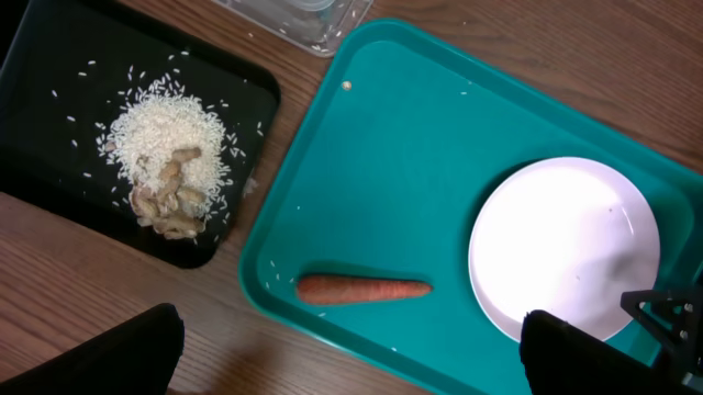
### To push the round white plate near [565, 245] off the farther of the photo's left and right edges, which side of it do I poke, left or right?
right

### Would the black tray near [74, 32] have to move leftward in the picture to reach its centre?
no

